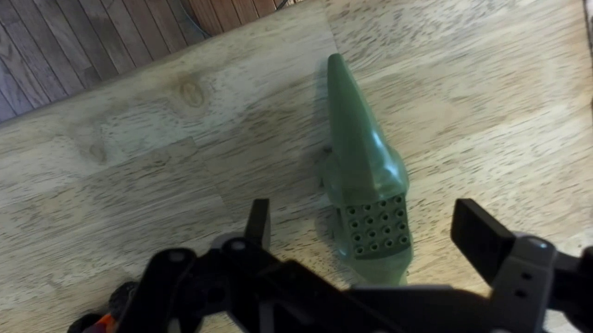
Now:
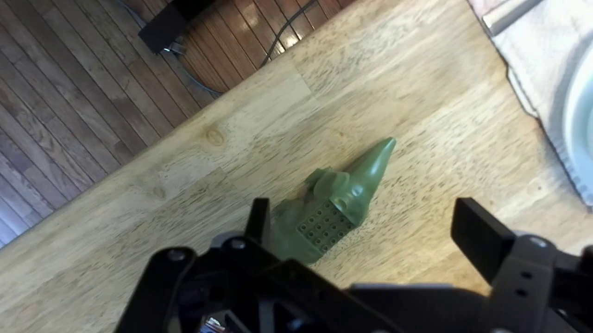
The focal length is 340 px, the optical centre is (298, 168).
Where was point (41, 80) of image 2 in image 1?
out of view
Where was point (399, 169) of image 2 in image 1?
[425, 190]
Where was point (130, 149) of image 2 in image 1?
[101, 78]
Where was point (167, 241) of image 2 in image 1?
[99, 220]
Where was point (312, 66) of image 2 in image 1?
[352, 26]
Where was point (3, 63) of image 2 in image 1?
out of view
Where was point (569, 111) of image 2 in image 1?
out of view
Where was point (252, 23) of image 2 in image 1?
out of view
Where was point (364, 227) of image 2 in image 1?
hidden
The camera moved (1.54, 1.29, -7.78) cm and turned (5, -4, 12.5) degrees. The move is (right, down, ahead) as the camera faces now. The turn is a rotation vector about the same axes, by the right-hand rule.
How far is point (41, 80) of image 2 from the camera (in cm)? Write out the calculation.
In image 1: out of view, so can't triangulate
Depth by eye ≈ 111.1 cm
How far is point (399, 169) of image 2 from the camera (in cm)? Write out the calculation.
In image 1: (425, 190)
Lens distortion: small
Without the rotation = (425, 190) rotated by (-5, 4, -12.5) degrees = (459, 189)
Shift in x = 459 - 399 = 60 px
Pixels from centre = 459 - 298 = 161 px
Depth = (focal length × move right - pixels from centre × move ahead) / shift = (340 × 1.54 - 161 × (-7.78)) / 60 = (523.6 - (-1252.58)) / 60 = 1776.18 / 60 = 29.6 cm
